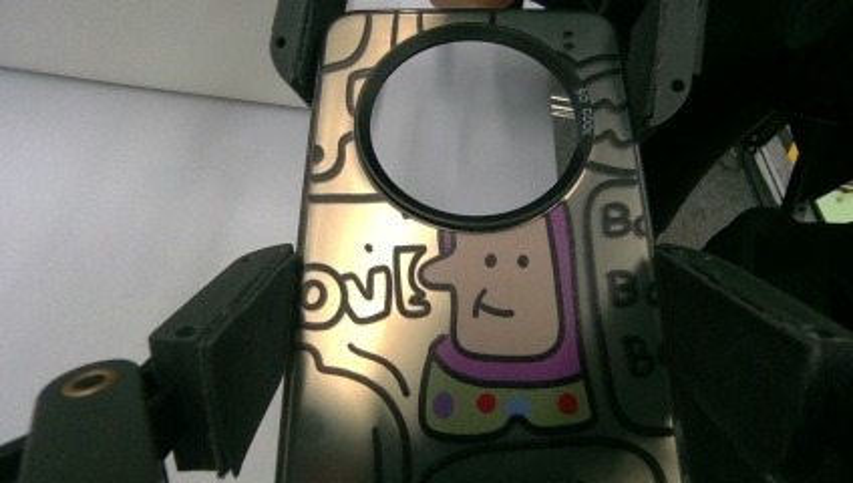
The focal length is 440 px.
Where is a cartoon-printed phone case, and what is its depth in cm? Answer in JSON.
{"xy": [477, 369], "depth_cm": 8.0}
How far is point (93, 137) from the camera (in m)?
0.240
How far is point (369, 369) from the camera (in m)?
0.080
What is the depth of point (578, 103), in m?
0.100
